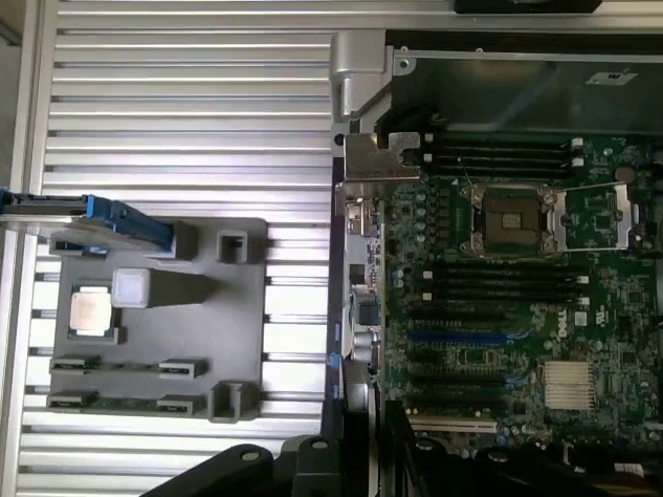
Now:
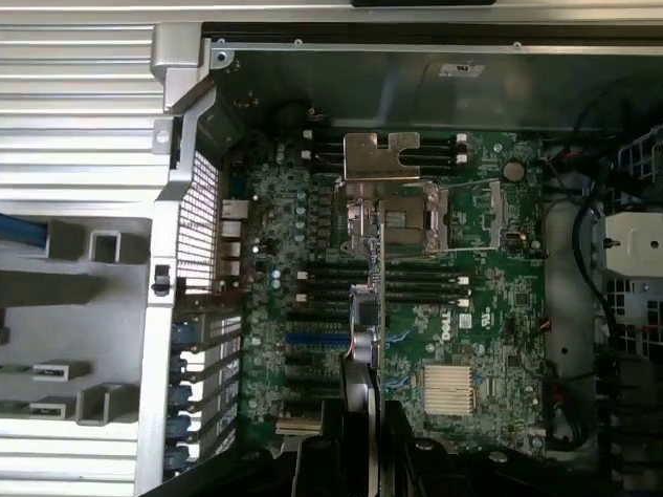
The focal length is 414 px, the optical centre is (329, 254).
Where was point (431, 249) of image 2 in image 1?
[547, 249]
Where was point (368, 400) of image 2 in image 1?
on the gripper
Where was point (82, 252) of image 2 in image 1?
[197, 252]
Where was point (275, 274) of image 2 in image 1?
[399, 273]
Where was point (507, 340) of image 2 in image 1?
[621, 337]
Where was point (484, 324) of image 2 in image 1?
[599, 322]
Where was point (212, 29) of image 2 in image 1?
[393, 37]
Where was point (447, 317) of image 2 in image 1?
[563, 315]
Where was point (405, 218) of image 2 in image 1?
[521, 220]
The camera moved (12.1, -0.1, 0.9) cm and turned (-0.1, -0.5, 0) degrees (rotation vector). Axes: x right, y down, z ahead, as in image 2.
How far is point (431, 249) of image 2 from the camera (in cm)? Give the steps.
In image 1: (547, 249)
Lens distortion: small
Corrected for the turn = (547, 249) rotated by (0.1, 0.5, 0) degrees = (552, 248)
Disparity in x = 552 − 431 = 121 px
Pixels from centre = 552 − 329 = 223 px
Depth = (focal length × move right − pixels from centre × move ahead) ÷ disparity = (414 × 12.1 − 223 × 0.9) ÷ 121 = (5009.4 − 200.7) ÷ 121 = 4808.7 ÷ 121 = 39.7 cm
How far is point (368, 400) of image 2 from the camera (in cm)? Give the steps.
In image 1: it moves with the camera, so can't triangulate
Depth by eye ≈ 12.5 cm
